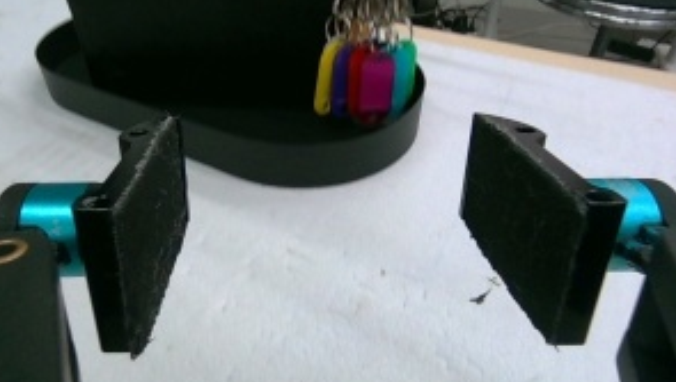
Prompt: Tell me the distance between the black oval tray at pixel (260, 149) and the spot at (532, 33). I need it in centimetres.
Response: 204 cm

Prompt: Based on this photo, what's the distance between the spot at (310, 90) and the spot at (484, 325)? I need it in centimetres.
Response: 18 cm

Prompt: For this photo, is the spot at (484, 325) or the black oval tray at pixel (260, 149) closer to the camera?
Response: the spot at (484, 325)

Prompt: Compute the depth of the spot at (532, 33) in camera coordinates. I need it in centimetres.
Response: 204 cm

